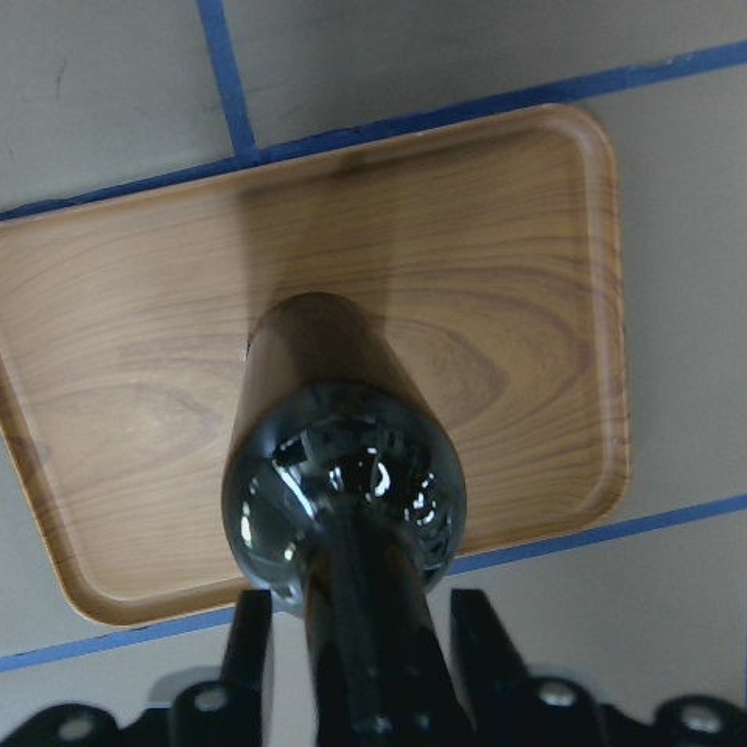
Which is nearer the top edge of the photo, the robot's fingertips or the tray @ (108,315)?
the tray @ (108,315)
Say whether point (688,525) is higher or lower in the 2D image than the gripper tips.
higher
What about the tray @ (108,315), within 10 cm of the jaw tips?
no
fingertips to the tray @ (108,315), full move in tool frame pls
left 10.8 cm; up 6.5 cm; forward 19.4 cm
